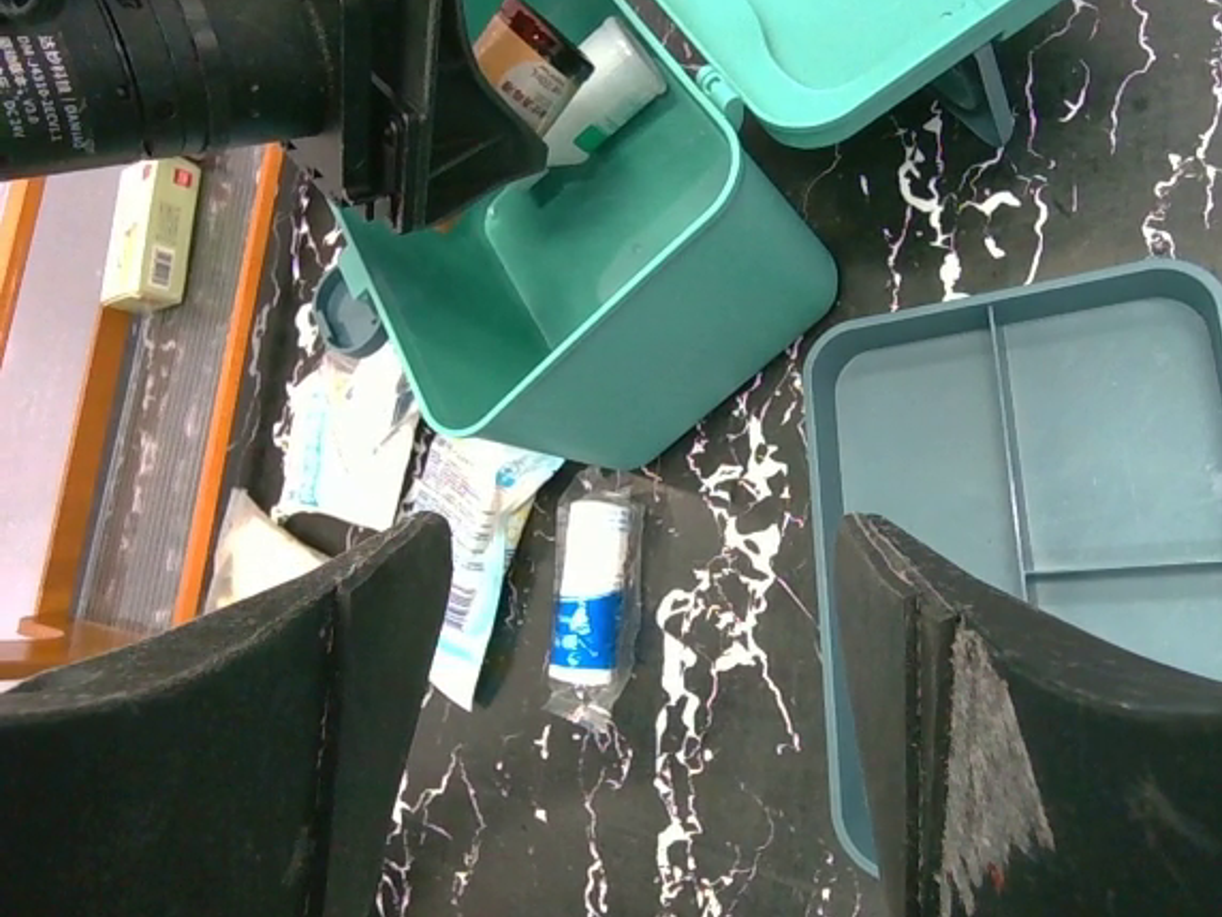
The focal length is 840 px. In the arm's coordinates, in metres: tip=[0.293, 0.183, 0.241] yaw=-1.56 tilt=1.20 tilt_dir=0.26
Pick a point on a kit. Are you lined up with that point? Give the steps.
Kit: pixel (644, 321)
Spot straight below the gripper: (942, 592)
Error right in the image ≈ -0.073 m
Error up in the image ≈ 0.093 m
Image right, in the arm's axes = (cos(yaw), sin(yaw)) = (cos(-1.56), sin(-1.56)) = (0.011, -1.000)
Image up, in the arm's axes = (-sin(yaw), cos(yaw)) = (1.000, 0.011)
Move = error right × image right + error up × image up = -0.073 × (0.011, -1.000) + 0.093 × (1.000, 0.011) = (0.092, 0.074) m
New position = tip + move = (0.293, 0.183) + (0.092, 0.074) = (0.385, 0.257) m
Length of the move = √(0.092² + 0.074²) = 0.118 m
Lined up (within 0.02 m)? 0.118 ≥ 0.02, so no
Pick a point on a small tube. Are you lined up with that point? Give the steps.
Small tube: pixel (594, 593)
Spot straight below the gripper: (942, 592)
Error right in the image ≈ -0.149 m
Error up in the image ≈ 0.003 m
Image right, in the arm's axes = (cos(yaw), sin(yaw)) = (cos(-1.56), sin(-1.56)) = (0.011, -1.000)
Image up, in the arm's axes = (-sin(yaw), cos(yaw)) = (1.000, 0.011)
Move = error right × image right + error up × image up = -0.149 × (0.011, -1.000) + 0.003 × (1.000, 0.011) = (0.001, 0.149) m
New position = tip + move = (0.293, 0.183) + (0.001, 0.149) = (0.294, 0.332) m
Length of the move = √(0.001² + 0.149²) = 0.149 m
Lined up (within 0.02 m)? 0.149 ≥ 0.02, so no
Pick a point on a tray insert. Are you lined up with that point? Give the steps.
Tray insert: pixel (1069, 469)
Spot straight below the gripper: (942, 592)
Error right in the image ≈ 0.052 m
Error up in the image ≈ 0.044 m
Image right, in the arm's axes = (cos(yaw), sin(yaw)) = (cos(-1.56), sin(-1.56)) = (0.011, -1.000)
Image up, in the arm's axes = (-sin(yaw), cos(yaw)) = (1.000, 0.011)
Move = error right × image right + error up × image up = 0.052 × (0.011, -1.000) + 0.044 × (1.000, 0.011) = (0.045, -0.052) m
New position = tip + move = (0.293, 0.183) + (0.045, -0.052) = (0.338, 0.131) m
Length of the move = √(0.045² + (-0.052)²) = 0.069 m
Lined up (within 0.02 m)? 0.069 ≥ 0.02, so no
